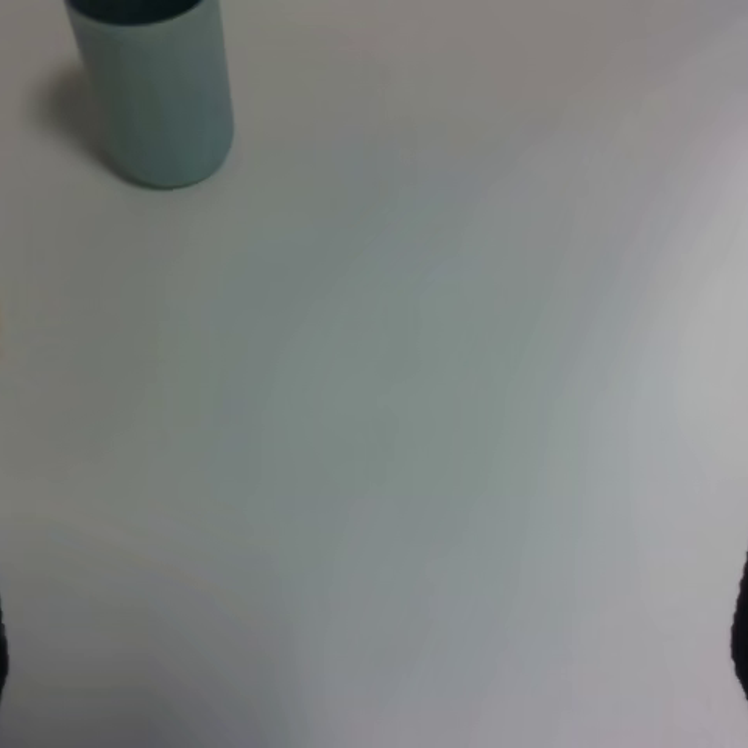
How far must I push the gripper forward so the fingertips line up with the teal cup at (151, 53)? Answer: 12.8 in
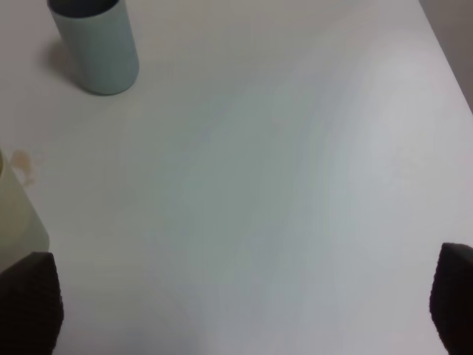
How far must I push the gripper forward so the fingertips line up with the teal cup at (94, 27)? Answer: 12.3 in
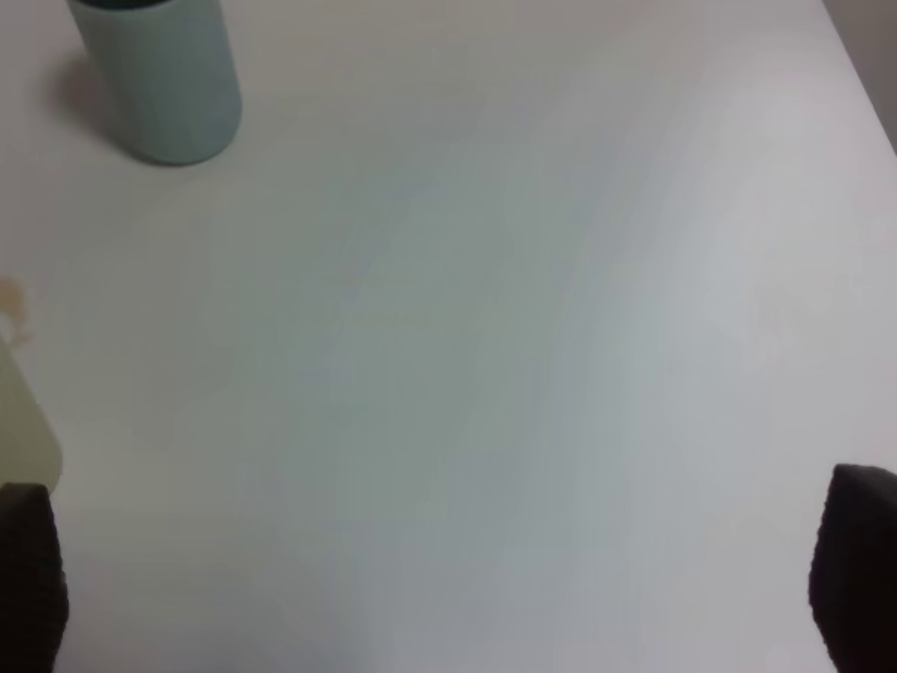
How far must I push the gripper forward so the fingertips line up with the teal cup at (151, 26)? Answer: 12.3 in
